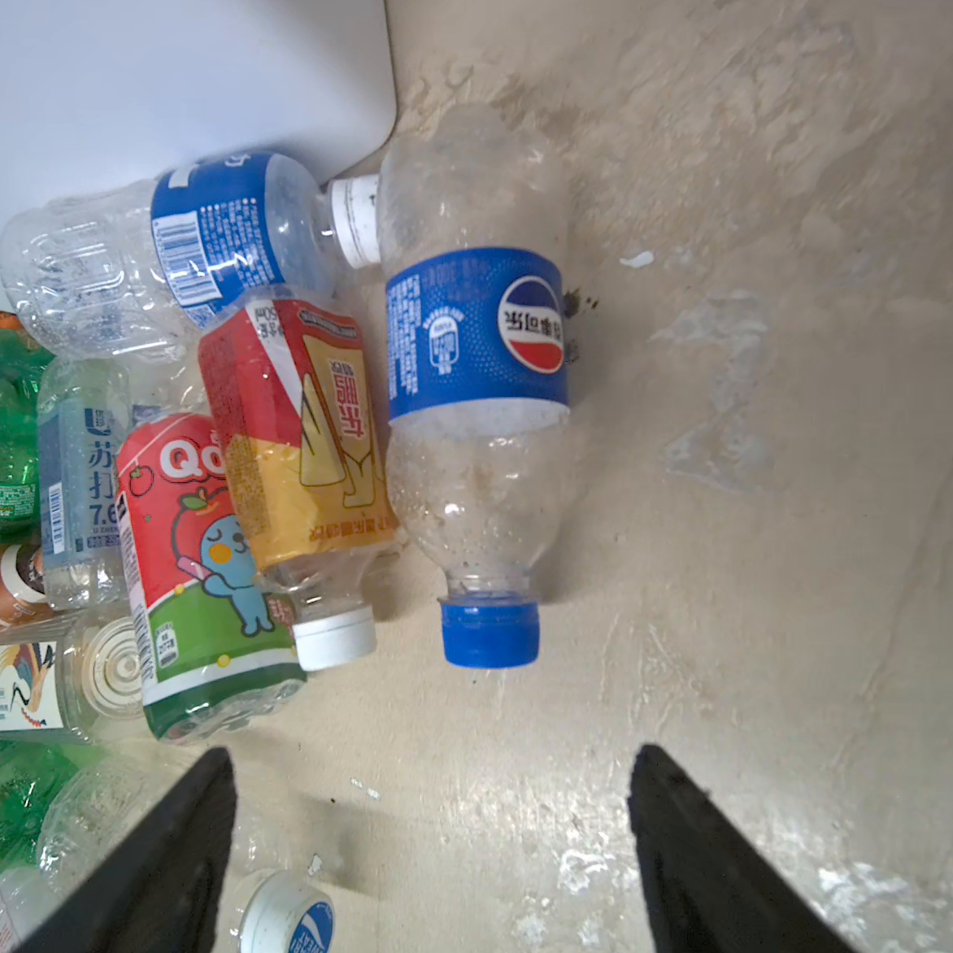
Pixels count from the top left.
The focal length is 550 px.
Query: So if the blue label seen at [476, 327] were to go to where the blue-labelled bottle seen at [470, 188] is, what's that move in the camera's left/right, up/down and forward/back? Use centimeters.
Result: 0.1 cm left, 3.8 cm up and 0.2 cm forward
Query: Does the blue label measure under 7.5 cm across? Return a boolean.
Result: true
